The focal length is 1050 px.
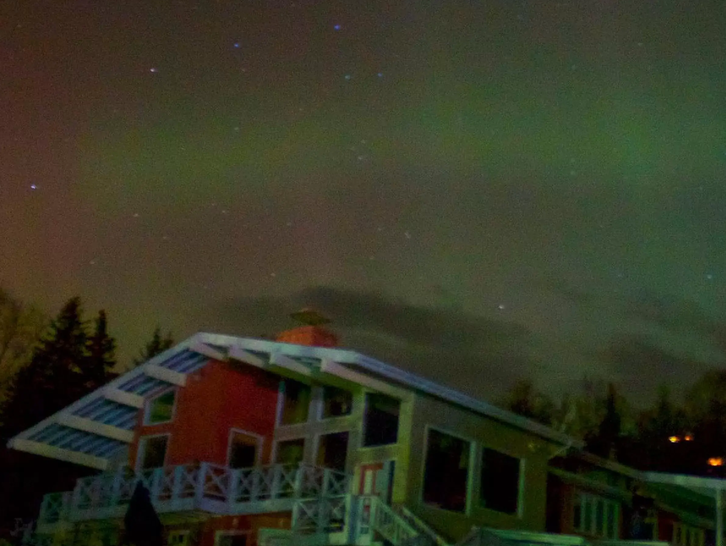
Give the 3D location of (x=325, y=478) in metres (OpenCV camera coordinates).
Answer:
(-0.83, 4.61, 23.59)

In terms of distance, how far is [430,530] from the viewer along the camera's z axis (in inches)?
859

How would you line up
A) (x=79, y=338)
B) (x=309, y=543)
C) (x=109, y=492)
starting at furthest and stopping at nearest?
(x=79, y=338), (x=109, y=492), (x=309, y=543)

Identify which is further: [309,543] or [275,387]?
[275,387]

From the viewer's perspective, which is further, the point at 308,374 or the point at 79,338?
the point at 79,338

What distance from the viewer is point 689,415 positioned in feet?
192

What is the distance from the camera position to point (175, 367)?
28.3 metres

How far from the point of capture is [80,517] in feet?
89.4

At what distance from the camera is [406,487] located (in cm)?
2357

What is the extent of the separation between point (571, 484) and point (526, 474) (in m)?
2.74

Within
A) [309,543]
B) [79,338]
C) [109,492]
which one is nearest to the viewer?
[309,543]

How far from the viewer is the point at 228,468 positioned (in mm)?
25747

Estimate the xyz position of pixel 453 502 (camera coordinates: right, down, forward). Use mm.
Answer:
(2128, 5415, 24811)

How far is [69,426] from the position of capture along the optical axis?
92.0 feet

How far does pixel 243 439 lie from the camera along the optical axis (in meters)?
27.4

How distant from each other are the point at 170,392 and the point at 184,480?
173 inches

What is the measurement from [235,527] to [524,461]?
7.47 meters

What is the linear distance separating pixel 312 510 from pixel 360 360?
341 cm

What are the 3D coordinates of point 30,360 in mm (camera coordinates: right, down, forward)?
(-14675, 3877, 46982)

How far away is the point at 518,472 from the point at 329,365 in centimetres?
599

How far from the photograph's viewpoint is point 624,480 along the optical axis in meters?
30.8

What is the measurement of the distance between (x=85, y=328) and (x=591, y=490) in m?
33.5
